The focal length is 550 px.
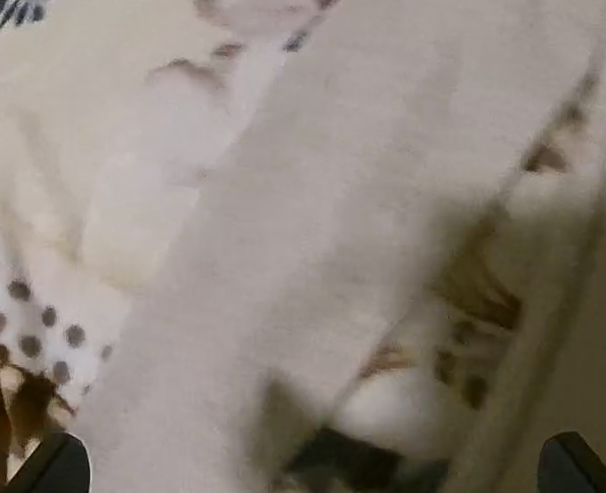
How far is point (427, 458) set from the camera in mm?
182

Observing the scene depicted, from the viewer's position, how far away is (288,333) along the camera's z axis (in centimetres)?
20.0

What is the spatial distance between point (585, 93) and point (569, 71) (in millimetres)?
11

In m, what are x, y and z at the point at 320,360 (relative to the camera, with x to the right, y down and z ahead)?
(0.006, 0.041, 0.194)

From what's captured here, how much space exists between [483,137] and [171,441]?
168 millimetres

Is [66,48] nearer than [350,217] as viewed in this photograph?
No

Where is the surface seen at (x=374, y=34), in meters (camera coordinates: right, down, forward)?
(0.029, -0.087, 0.213)

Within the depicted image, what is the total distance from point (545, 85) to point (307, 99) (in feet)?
0.307

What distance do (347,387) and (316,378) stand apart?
12 millimetres

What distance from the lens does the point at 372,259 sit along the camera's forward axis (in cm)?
19.6

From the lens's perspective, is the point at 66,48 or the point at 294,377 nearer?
the point at 294,377

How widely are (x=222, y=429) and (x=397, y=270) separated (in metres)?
0.089

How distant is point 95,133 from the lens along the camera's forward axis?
244 mm

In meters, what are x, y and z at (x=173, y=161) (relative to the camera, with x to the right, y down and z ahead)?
(-0.054, -0.036, 0.227)

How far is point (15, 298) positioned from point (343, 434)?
0.170 metres

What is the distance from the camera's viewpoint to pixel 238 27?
0.762 ft

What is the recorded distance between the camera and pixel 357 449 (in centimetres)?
19.0

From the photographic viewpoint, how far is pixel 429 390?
7.27 inches

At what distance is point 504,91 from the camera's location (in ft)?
0.634

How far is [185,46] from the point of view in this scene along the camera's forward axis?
0.780 ft
